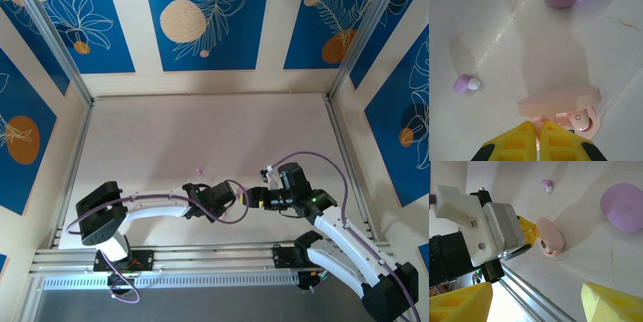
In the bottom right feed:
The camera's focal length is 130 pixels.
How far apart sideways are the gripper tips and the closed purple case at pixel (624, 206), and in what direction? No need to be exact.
95 millimetres right or so.
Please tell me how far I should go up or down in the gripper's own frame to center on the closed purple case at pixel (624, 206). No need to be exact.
Move 43 millimetres up.
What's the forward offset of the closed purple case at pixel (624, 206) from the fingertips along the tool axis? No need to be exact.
It's 75 millimetres.
